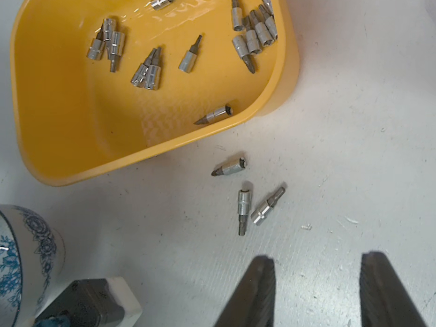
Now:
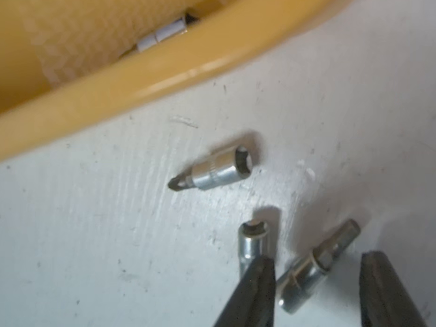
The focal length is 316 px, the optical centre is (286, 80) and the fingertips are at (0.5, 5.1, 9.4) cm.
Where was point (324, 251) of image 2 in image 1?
[271, 199]
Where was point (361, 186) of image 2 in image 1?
[287, 174]
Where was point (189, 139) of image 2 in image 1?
[220, 155]
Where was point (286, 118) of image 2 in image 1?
[260, 146]
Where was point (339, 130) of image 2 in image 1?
[279, 151]
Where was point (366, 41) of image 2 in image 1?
[291, 118]
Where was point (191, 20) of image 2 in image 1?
[227, 108]
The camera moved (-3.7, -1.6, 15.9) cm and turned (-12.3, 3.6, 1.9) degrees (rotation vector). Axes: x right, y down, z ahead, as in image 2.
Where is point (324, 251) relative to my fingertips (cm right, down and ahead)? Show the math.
Same point in image 1: (271, 199)
Lens distortion: small
Without the rotation = (271, 199) rotated by (12.3, -3.6, -1.9) degrees = (255, 127)
Parallax in y = 127 − 251 = -124 px
Pixels from centre = 127 − 80 = 47 px
Depth = (focal length × move down − pixels from centre × move ahead) ÷ parallax = (316 × (-1.6) − 47 × 15.9) ÷ (-124) = (-505.6 − 747.3) ÷ (-124) = -1252.9 ÷ (-124) = 10.1 cm
Right of the camera ≈ 1.2 cm
Down from the camera ≈ 5.1 cm
From the fingertips = (right, down, depth) − fingertips = (1.2, 5.1, 10.1) − (0.5, 5.1, 9.4) = (0.7, 0.0, 0.7) cm
Between the fingers? maybe
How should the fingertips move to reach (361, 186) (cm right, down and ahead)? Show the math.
Same point in image 1: (287, 174)
Lens distortion: small
Without the rotation = (287, 174) rotated by (12.3, -3.6, -1.9) degrees = (269, 104)
Parallax in x = 269 − 361 = -92 px
Pixels from centre = 269 − 286 = -17 px
Depth = (focal length × move right − pixels from centre × move ahead) ÷ parallax = (316 × (-3.7) − (-17) × 15.9) ÷ (-92) = (-1169.2 − (-270.3)) ÷ (-92) = -898.9 ÷ (-92) = 9.8 cm
Right of the camera ≈ 2.3 cm
Down from the camera ≈ 3.1 cm
From the fingertips = (right, down, depth) − fingertips = (2.3, 3.1, 9.8) − (0.5, 5.1, 9.4) = (1.8, -2.0, 0.4) cm
Between the fingers? maybe
